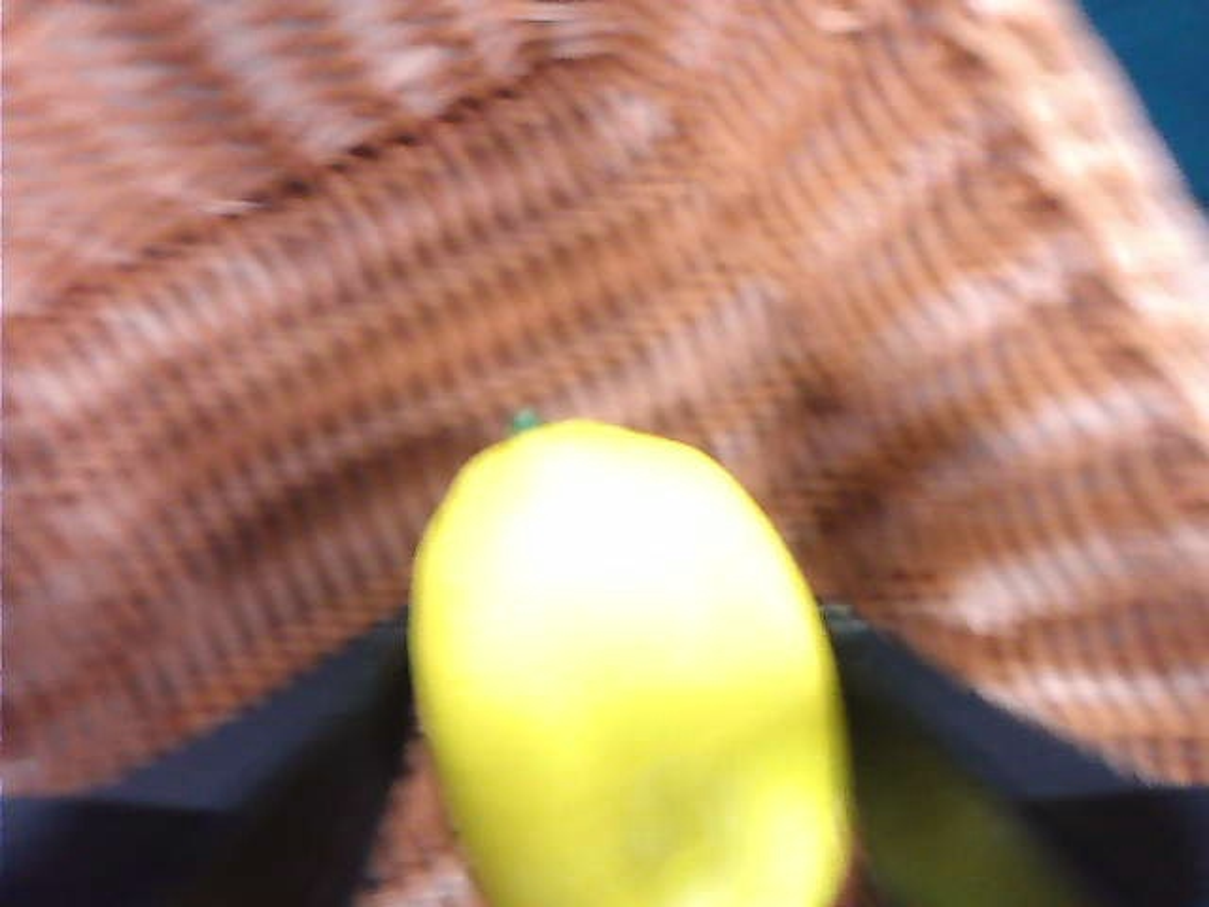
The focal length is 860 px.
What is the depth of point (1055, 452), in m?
0.125
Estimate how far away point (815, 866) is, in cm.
9.8
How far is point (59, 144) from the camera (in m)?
0.137
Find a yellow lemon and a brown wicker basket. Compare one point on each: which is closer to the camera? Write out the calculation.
Yellow lemon: pixel (624, 662), depth ≈ 9.7 cm
Brown wicker basket: pixel (284, 284), depth ≈ 15.8 cm
Depths: 9.7 < 15.8
Closer: yellow lemon
